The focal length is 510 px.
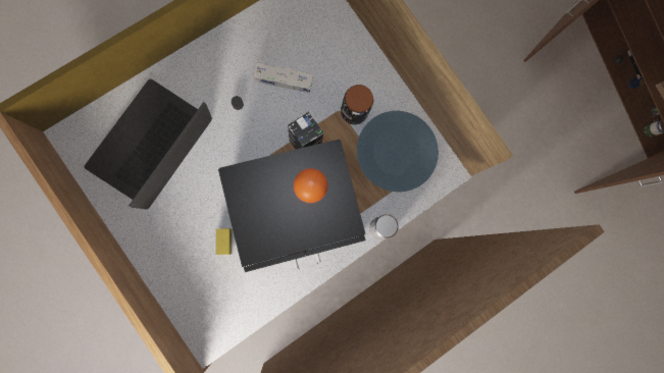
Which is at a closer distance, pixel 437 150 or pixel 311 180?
pixel 311 180

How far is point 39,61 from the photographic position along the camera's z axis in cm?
248.0

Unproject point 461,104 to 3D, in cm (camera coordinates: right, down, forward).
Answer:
(38.3, -24.3, 151.5)

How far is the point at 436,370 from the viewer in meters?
2.406

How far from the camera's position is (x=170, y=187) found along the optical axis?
59.15 inches

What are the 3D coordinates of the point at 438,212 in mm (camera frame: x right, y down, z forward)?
(520, 127, 2502)

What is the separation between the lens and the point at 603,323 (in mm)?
2481

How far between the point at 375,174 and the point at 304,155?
0.305 meters

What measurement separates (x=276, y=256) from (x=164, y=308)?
0.422 metres

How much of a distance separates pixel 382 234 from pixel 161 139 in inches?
27.32

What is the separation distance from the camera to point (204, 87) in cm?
154.5

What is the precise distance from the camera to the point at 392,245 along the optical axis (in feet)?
8.100

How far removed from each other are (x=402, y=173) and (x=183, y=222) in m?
0.657

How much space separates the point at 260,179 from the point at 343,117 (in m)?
0.380

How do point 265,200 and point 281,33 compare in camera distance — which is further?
point 281,33

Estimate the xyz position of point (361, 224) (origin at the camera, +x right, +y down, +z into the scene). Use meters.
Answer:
(0.074, 0.096, 1.289)

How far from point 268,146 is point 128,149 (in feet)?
1.309

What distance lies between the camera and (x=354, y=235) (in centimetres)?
128.5

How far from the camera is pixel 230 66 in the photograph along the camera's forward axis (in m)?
1.557

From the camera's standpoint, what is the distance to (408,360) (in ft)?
3.581
